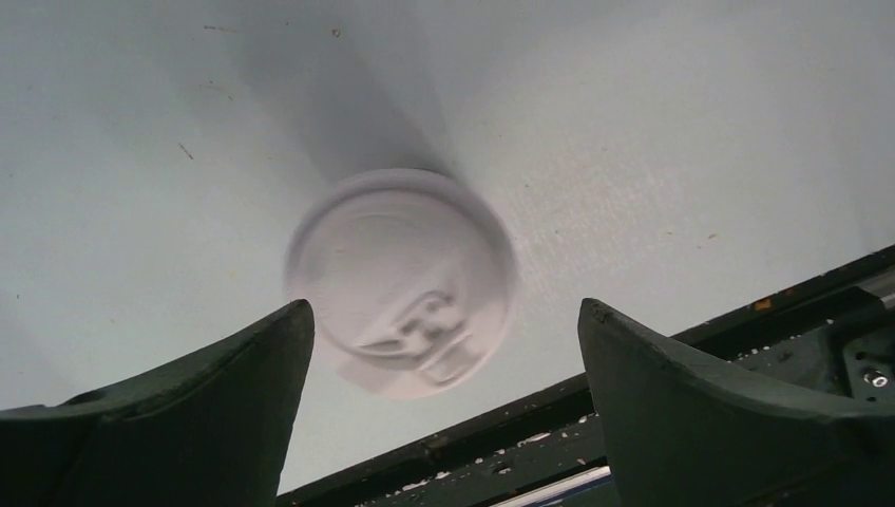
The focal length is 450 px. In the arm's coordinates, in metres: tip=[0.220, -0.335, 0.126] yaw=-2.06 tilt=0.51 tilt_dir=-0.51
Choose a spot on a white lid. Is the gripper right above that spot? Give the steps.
White lid: pixel (402, 261)
Going straight down, the gripper lands at: (445, 287)
Gap right in the image ≈ -0.016 m
Gap up in the image ≈ 0.011 m
Image right, in the arm's axes = (cos(yaw), sin(yaw)) = (cos(-2.06), sin(-2.06)) = (-0.470, -0.883)
Image up, in the arm's axes = (-sin(yaw), cos(yaw)) = (0.883, -0.470)
Move = gap right × image right + gap up × image up = -0.016 × (-0.470, -0.883) + 0.011 × (0.883, -0.470) = (0.017, 0.009) m
New position = tip + move = (0.220, -0.335) + (0.017, 0.009) = (0.237, -0.326) m
Distance to move = √(0.017² + 0.009²) = 0.019 m
Lined up (within 0.02 m)? 0.019 < 0.02, so yes
